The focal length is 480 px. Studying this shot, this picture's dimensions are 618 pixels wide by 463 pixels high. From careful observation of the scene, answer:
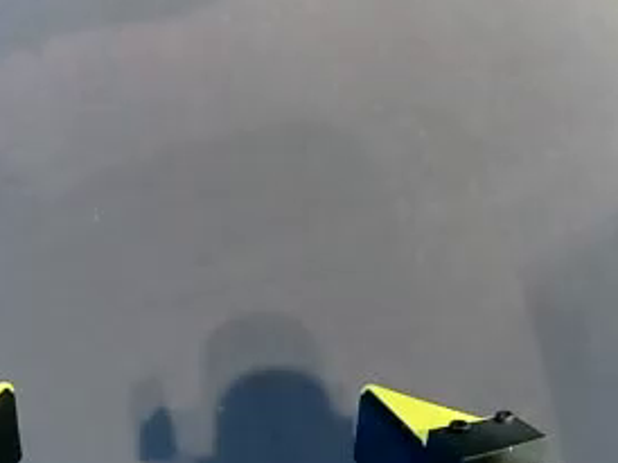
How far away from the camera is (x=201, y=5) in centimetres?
33.6

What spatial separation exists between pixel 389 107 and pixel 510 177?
10.2cm

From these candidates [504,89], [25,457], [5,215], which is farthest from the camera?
[504,89]

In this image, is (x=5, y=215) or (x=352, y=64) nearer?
(x=5, y=215)

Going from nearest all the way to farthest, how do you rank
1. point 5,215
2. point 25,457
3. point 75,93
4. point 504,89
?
point 25,457
point 5,215
point 75,93
point 504,89

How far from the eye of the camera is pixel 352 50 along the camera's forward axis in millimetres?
335

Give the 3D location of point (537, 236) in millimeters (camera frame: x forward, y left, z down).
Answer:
(312, -166, 4)

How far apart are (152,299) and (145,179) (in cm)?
8.0

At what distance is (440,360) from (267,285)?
0.120 meters

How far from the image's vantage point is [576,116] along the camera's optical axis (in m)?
0.342

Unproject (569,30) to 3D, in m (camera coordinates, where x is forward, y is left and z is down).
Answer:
(0.367, -0.254, -0.177)

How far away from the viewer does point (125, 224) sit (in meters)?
0.288

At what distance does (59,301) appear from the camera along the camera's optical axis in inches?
10.66

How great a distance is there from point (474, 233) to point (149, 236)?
21.4 cm

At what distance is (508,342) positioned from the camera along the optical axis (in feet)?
0.960

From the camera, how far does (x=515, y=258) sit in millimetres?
307

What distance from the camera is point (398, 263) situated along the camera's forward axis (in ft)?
0.979

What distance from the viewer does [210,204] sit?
0.973 ft

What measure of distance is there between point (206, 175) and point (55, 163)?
0.359 ft

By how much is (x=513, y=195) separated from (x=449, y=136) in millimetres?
62

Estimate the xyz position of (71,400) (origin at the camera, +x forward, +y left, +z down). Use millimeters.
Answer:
(256, 143, 109)

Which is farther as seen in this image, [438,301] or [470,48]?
[470,48]

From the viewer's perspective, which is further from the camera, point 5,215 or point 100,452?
point 5,215
